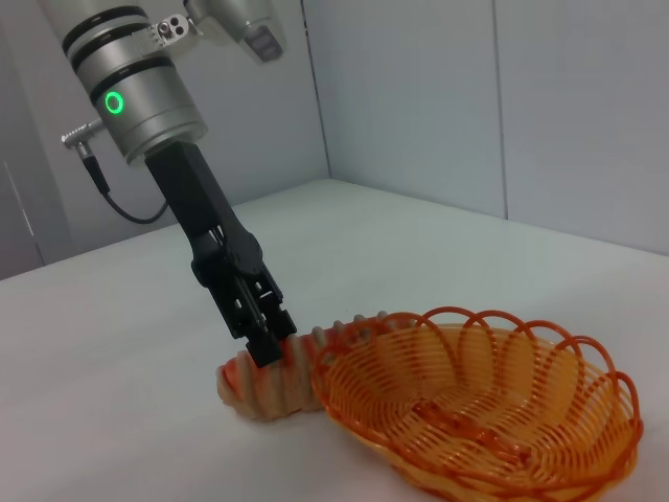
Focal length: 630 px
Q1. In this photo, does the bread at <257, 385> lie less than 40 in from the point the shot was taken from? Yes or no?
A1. yes

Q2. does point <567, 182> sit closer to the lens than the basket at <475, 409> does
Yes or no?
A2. no

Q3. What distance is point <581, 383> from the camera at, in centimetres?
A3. around 35.1 cm

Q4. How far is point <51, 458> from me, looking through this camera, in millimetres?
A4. around 434 mm

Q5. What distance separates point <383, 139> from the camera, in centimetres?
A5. around 87.8 cm

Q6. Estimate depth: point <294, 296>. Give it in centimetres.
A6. around 62.1 cm

